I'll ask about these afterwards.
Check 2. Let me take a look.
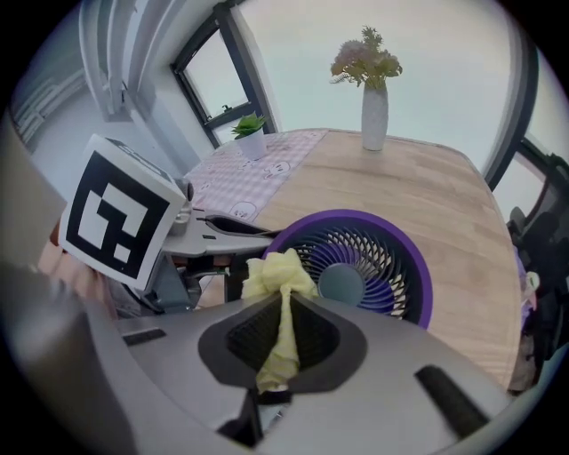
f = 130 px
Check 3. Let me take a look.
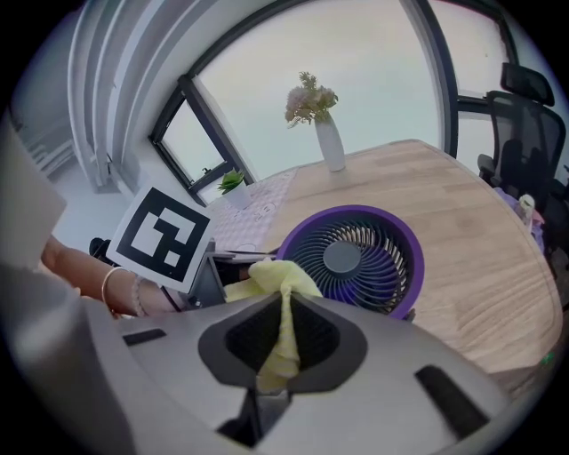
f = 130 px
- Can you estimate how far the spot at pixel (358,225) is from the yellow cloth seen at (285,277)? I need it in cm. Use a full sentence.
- From the yellow cloth seen at (285,277) to the spot at pixel (358,225) it is 11.3cm.
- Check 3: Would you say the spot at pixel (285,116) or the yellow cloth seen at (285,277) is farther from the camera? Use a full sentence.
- Between the spot at pixel (285,116) and the yellow cloth seen at (285,277), the object deeper in the scene is the spot at pixel (285,116).
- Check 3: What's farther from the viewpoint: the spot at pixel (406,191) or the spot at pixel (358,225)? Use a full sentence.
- Looking at the spot at pixel (406,191) and the spot at pixel (358,225), the one further back is the spot at pixel (406,191).
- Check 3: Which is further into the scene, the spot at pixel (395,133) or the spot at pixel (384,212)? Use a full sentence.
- Given the spot at pixel (395,133) and the spot at pixel (384,212), the farther one from the lens is the spot at pixel (395,133).
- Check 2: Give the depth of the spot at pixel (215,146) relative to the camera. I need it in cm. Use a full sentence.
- The spot at pixel (215,146) has a depth from the camera of 141.7cm.
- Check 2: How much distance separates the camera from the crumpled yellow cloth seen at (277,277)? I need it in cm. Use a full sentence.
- The camera depth at the crumpled yellow cloth seen at (277,277) is 11.5cm.
